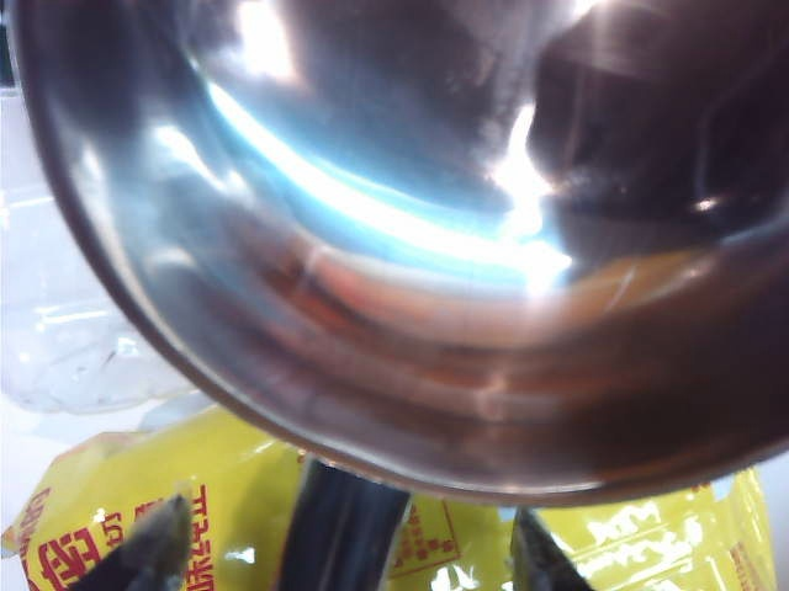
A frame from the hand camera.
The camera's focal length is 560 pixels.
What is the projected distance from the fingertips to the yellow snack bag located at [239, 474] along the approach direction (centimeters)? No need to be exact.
3
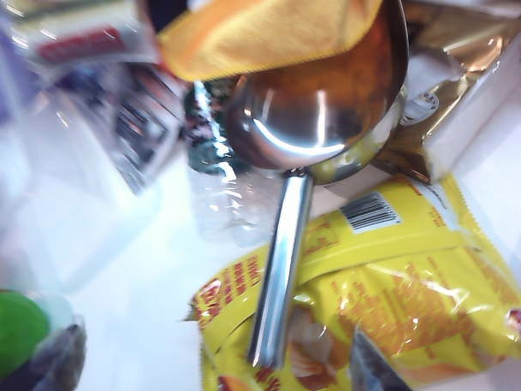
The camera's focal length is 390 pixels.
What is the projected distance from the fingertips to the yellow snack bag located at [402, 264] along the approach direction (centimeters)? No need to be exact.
9
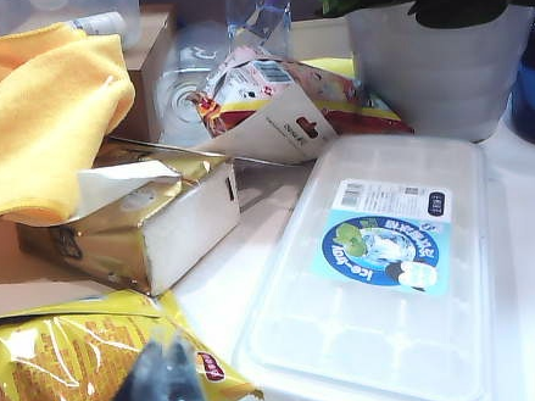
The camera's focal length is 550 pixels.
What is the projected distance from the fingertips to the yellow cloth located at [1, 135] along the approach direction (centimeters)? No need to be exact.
27
